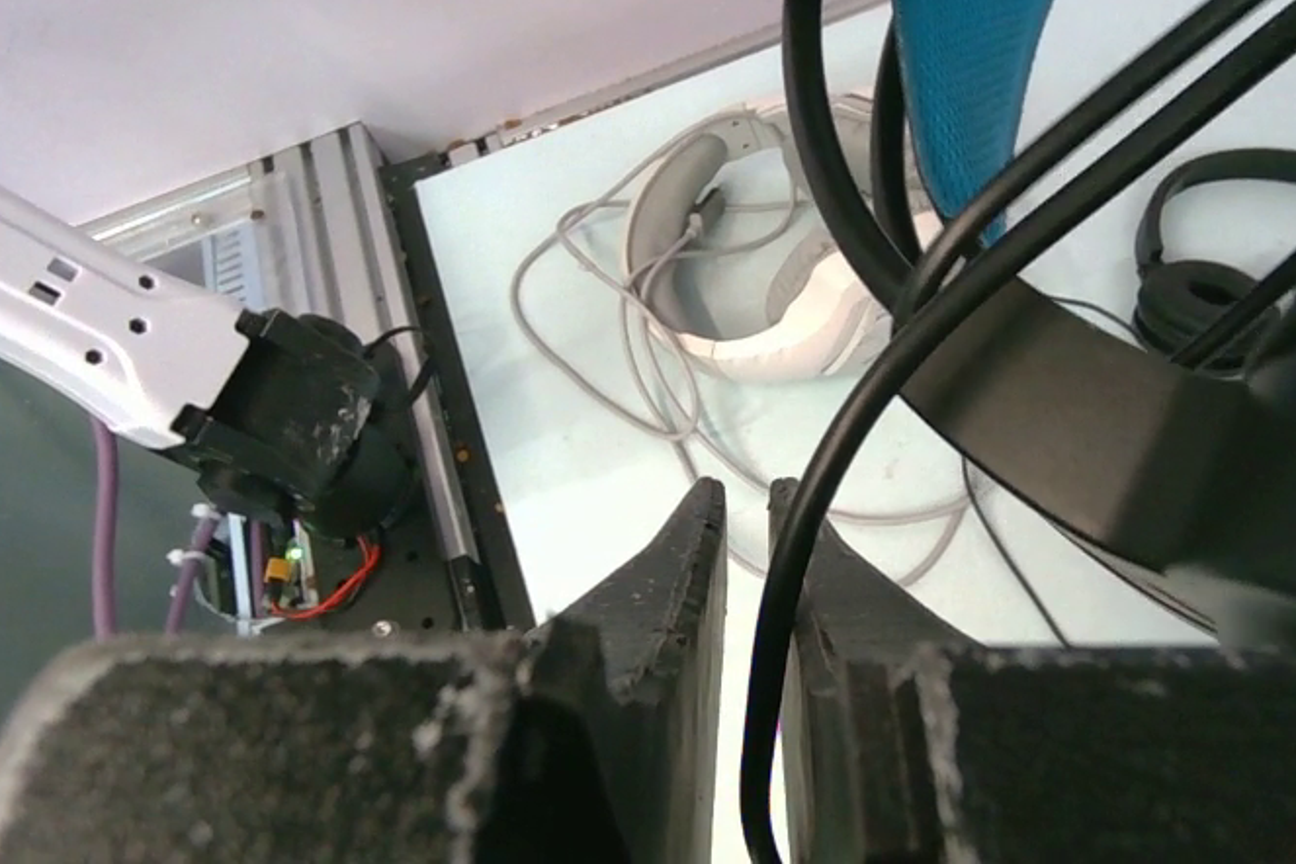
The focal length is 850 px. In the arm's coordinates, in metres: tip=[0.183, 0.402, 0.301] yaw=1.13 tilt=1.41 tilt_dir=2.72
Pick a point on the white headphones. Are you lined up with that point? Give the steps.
White headphones: pixel (823, 337)
Where the gripper would land if lowered straight down: (825, 738)
Gap right in the picture ≈ 0.011 m
Gap up in the picture ≈ 0.180 m
Picture right, in the arm's axes = (cos(yaw), sin(yaw)) = (cos(1.13), sin(1.13)) = (0.427, 0.904)
Picture up, in the arm's axes = (-sin(yaw), cos(yaw)) = (-0.904, 0.427)
Move = gap right * picture right + gap up * picture up = 0.011 * (0.427, 0.904) + 0.180 * (-0.904, 0.427) = (-0.158, 0.087) m
Goal = tip + move = (0.183, 0.402) + (-0.158, 0.087) = (0.025, 0.489) m
Distance to move = sqrt((-0.158)^2 + 0.087^2) = 0.180 m
Lined up (within 0.02 m)? 0.180 >= 0.02, so no
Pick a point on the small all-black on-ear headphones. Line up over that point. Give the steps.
Small all-black on-ear headphones: pixel (1193, 288)
Where the gripper would land if lowered straight down: (825, 738)
Gap right in the picture ≈ 0.210 m
Gap up in the picture ≈ 0.216 m
Picture right, in the arm's axes = (cos(yaw), sin(yaw)) = (cos(1.13), sin(1.13)) = (0.427, 0.904)
Picture up, in the arm's axes = (-sin(yaw), cos(yaw)) = (-0.904, 0.427)
Move = gap right * picture right + gap up * picture up = 0.210 * (0.427, 0.904) + 0.216 * (-0.904, 0.427) = (-0.106, 0.282) m
Goal = tip + move = (0.183, 0.402) + (-0.106, 0.282) = (0.077, 0.684) m
Distance to move = sqrt((-0.106)^2 + 0.282^2) = 0.301 m
Already lined up (within 0.02 m)? 0.301 >= 0.02, so no
